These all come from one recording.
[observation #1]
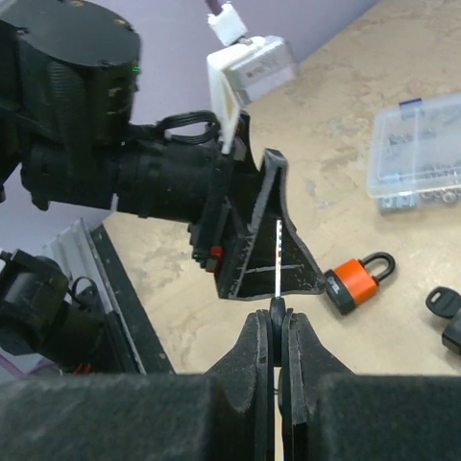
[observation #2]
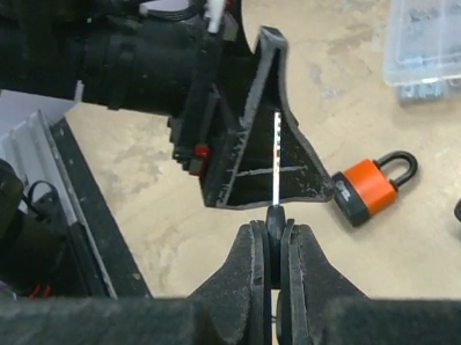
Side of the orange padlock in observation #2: right.
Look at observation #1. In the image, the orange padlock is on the right.
